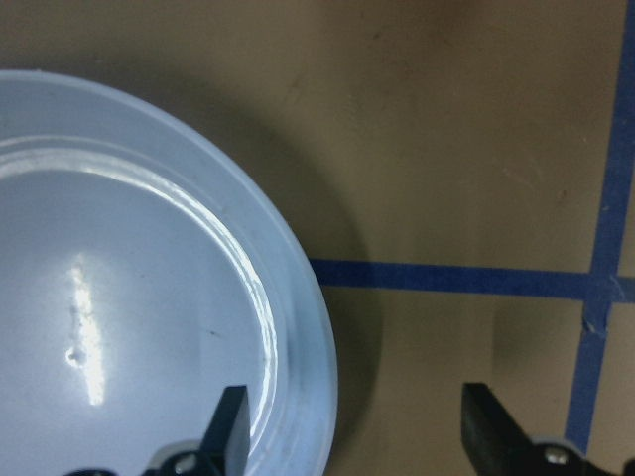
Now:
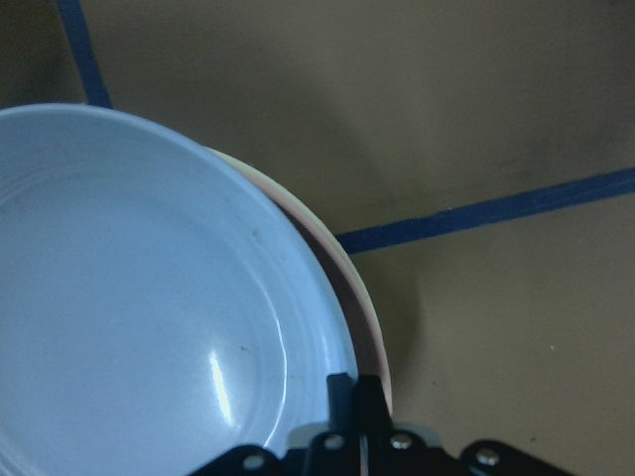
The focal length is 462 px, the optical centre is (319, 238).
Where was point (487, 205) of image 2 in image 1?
out of view
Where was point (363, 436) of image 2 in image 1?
on the gripper
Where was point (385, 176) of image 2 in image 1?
out of view
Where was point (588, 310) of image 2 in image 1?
out of view
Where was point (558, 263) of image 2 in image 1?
out of view
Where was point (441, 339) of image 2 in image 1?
out of view
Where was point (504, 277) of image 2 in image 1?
out of view
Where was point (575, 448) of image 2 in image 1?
out of view
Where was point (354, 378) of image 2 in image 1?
on the gripper
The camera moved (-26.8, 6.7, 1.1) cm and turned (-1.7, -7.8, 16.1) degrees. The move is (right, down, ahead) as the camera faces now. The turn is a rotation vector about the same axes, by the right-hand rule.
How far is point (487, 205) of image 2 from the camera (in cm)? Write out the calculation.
Same point in image 1: out of view, so can't triangulate
Depth by eye ~ 19.3 cm
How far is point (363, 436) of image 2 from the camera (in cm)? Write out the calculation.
Same point in image 1: it moves with the camera, so can't triangulate
Depth by eye ~ 12.2 cm
